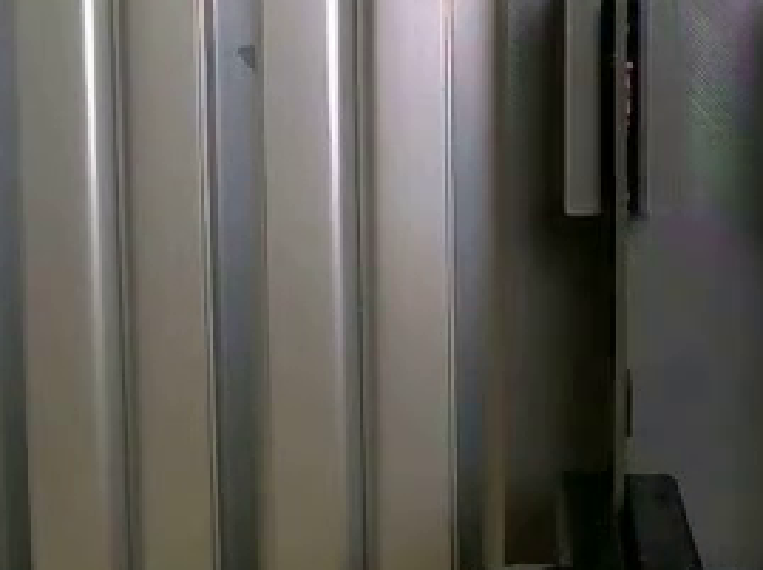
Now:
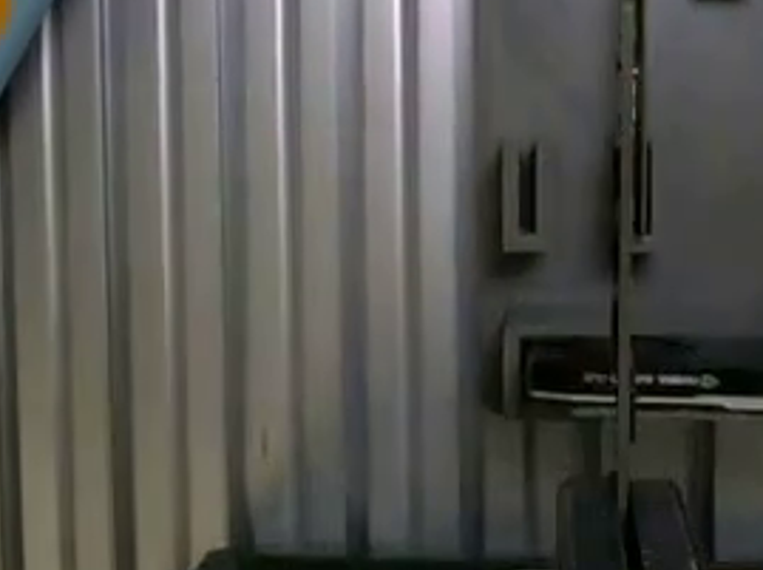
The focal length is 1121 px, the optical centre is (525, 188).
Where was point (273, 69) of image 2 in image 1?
[87, 499]
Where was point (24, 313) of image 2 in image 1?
out of view
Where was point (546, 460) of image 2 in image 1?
out of view
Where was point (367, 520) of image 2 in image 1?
out of view
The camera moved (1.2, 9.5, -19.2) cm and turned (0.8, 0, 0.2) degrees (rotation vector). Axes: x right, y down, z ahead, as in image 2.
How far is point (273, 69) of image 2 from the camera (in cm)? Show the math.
Same point in image 1: (87, 499)
Lens distortion: small
With the camera's turn undone = (87, 499) rotated by (-0.8, 0, -0.2) degrees = (86, 517)
Parallax in y = 517 - 69 = 448 px
Pixels from centre = 517 - 188 = 329 px
Depth = (focal length · move down - pixels from centre · move ahead) / parallax = (1121 · 9.5 - 329 · (-19.2)) / 448 = (10649.5 - (-6316.8)) / 448 = 16966.3 / 448 = 37.9 cm
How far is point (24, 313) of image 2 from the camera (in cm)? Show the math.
Same point in image 1: out of view, so can't triangulate
Estimated depth ≈ 38.0 cm
